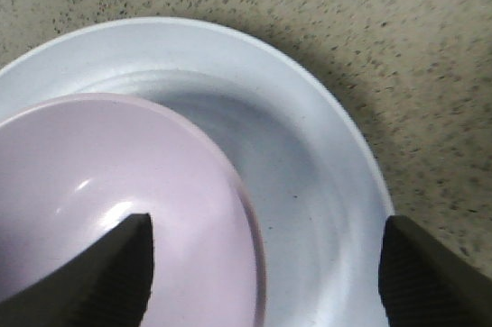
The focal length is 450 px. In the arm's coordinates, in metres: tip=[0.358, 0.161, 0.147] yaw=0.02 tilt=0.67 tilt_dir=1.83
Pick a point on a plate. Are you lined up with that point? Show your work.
Plate: pixel (303, 161)
Spot straight below the gripper: (296, 252)
Error right in the image ≈ 0.003 m
Error up in the image ≈ 0.036 m
Image right, in the arm's axes = (cos(yaw), sin(yaw)) = (cos(0.02), sin(0.02)) = (1.000, 0.020)
Image up, in the arm's axes = (-sin(yaw), cos(yaw)) = (-0.020, 1.000)
Move = error right × image right + error up × image up = 0.003 × (1.000, 0.020) + 0.036 × (-0.020, 1.000) = (0.002, 0.036) m
Goal = tip + move = (0.358, 0.161) + (0.002, 0.036) = (0.360, 0.197) m
Length of the move = √(0.002² + 0.036²) = 0.036 m
Lined up (within 0.02 m)? 0.036 ≥ 0.02, so no
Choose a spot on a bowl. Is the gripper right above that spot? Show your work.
Bowl: pixel (81, 161)
Spot straight below the gripper: (296, 252)
Error right in the image ≈ -0.088 m
Error up in the image ≈ 0.036 m
Image right, in the arm's axes = (cos(yaw), sin(yaw)) = (cos(0.02), sin(0.02)) = (1.000, 0.020)
Image up, in the arm's axes = (-sin(yaw), cos(yaw)) = (-0.020, 1.000)
Move = error right × image right + error up × image up = -0.088 × (1.000, 0.020) + 0.036 × (-0.020, 1.000) = (-0.089, 0.034) m
Goal = tip + move = (0.358, 0.161) + (-0.089, 0.034) = (0.269, 0.195) m
Length of the move = √((-0.089)² + 0.034²) = 0.095 m
Lined up (within 0.02 m)? 0.095 ≥ 0.02, so no
